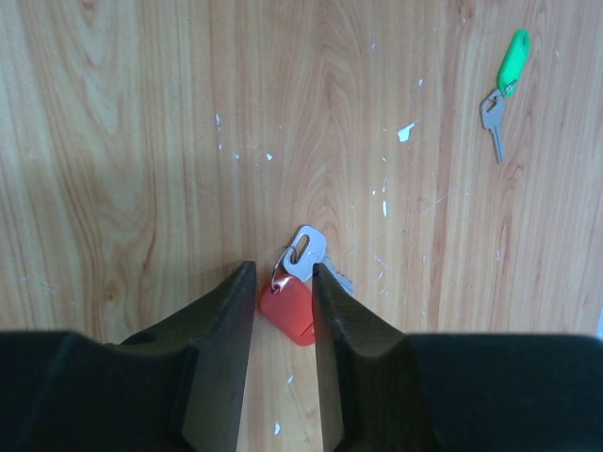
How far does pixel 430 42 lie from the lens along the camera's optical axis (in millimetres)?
194

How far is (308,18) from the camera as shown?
14.7 cm

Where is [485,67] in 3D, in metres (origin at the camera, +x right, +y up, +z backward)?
(0.119, 0.099, -0.230)

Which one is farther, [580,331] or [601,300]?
[601,300]

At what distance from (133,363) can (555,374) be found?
4.4 cm

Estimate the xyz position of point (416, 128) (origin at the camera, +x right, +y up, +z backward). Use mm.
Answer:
(65, 52, -201)

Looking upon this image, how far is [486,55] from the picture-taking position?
0.23m

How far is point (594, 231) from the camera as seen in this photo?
1.437 feet

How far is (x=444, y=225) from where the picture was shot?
23.7 cm

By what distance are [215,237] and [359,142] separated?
0.08m

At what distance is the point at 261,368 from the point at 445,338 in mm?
149

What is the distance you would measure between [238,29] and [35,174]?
82 millimetres

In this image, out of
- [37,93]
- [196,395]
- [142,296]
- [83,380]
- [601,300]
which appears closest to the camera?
[83,380]

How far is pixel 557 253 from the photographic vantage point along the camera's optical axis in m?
0.38

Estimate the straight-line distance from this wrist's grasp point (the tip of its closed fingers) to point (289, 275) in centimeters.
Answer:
1.3

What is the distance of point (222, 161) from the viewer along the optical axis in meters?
0.14

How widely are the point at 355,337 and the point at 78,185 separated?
93mm

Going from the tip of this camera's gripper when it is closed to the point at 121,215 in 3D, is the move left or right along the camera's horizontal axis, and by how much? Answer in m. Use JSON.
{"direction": "left", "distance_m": 0.052}

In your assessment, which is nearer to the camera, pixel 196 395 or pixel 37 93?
pixel 196 395

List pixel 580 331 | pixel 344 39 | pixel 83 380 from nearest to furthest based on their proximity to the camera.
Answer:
1. pixel 83 380
2. pixel 344 39
3. pixel 580 331

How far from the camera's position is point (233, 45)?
0.13m

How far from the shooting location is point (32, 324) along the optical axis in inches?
4.34

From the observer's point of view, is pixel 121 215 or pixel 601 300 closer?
pixel 121 215

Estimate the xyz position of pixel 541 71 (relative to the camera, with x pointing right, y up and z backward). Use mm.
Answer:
(185, 116, -276)

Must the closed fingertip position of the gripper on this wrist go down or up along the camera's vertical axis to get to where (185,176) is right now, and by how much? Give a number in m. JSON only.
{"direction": "up", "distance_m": 0.036}

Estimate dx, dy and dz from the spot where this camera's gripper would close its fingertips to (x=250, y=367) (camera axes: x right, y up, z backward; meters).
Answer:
(-0.015, -0.045, -0.015)
